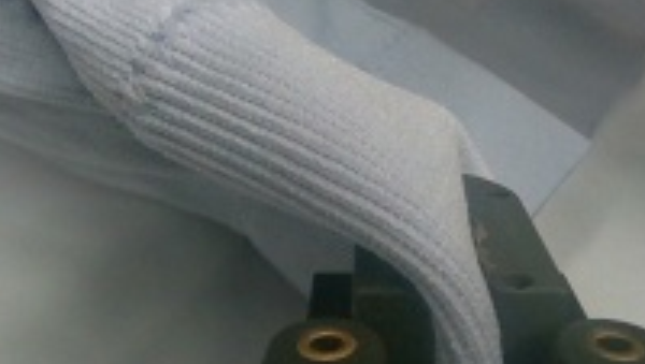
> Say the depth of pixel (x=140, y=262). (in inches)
around 7.6in
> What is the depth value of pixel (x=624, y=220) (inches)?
around 8.6in
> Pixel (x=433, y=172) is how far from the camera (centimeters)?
around 9.1cm
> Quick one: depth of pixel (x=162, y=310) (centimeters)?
around 18.5cm
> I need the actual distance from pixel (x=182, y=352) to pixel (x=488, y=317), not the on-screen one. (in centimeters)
around 11.5cm
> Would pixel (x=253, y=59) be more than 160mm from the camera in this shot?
no
